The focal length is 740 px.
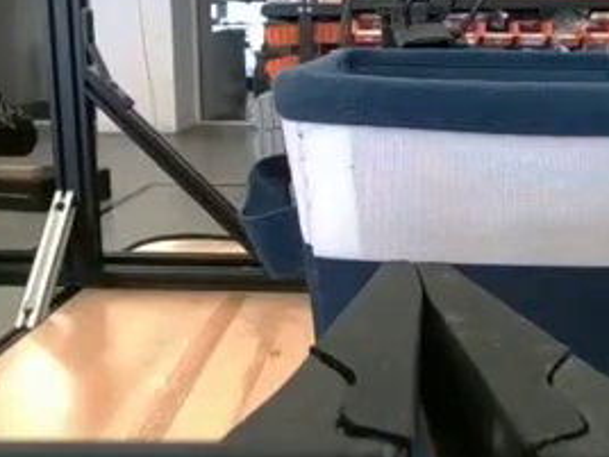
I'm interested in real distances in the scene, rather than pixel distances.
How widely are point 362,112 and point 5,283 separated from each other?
76.7cm

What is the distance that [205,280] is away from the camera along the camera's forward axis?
802 mm

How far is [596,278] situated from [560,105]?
0.038m

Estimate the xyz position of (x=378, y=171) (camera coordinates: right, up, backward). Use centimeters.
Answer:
(1.5, 1.2, -15.0)

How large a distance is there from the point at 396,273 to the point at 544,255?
2.43 inches

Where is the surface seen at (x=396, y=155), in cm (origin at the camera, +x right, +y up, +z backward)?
(1.9, 1.5, -14.8)

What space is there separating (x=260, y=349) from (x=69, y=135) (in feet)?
1.025

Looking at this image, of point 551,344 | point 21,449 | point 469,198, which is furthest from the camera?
point 469,198

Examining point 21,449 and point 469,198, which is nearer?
point 21,449

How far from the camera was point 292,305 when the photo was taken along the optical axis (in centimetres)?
74.2

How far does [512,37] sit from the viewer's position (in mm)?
2182

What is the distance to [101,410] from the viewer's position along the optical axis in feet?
1.819

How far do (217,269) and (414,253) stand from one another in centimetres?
66.2

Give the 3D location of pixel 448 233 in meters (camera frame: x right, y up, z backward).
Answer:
(0.030, -0.001, -0.151)

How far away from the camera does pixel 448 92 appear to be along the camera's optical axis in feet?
0.463

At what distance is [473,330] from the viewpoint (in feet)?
0.263

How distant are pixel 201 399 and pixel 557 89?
473 millimetres

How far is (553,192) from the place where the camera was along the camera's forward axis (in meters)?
0.144

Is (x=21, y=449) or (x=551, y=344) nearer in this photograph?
(x=21, y=449)

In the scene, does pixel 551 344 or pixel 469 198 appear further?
pixel 469 198

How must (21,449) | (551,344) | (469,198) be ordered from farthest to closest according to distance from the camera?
(469,198)
(551,344)
(21,449)

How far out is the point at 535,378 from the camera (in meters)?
0.069

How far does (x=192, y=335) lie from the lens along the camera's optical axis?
0.678 metres
